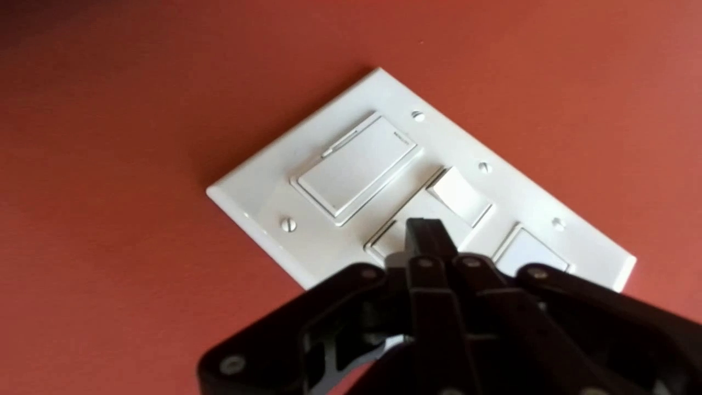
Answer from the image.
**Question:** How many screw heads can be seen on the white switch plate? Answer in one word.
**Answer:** Four

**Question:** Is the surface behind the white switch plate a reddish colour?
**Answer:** Yes, it is reddish.

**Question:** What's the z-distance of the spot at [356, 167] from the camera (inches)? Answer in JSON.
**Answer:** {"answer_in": 7.6}

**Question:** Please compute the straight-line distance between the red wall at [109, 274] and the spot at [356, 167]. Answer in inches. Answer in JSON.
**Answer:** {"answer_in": 4.7}

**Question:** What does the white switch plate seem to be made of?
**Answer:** It seems to be made of smooth, hard plastic.

